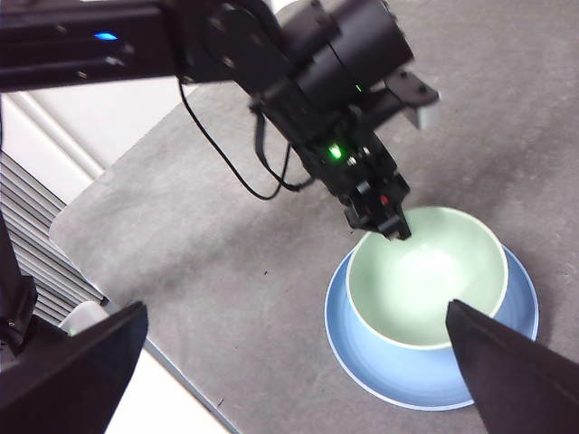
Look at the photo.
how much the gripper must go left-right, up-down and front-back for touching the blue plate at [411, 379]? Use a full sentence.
The arm brings its fingertips to the blue plate at [411, 379] by translating the gripper 10.6 cm to the right, 20.8 cm down and 19.6 cm forward.
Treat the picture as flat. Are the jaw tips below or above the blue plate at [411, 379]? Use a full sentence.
The jaw tips appear above the blue plate at [411, 379] in the picture.
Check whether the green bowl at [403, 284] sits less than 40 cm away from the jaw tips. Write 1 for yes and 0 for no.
1
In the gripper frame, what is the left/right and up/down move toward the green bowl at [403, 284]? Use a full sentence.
The alignment correction needed for the green bowl at [403, 284] in the gripper frame is 10.9 cm to the right and 14.5 cm down.
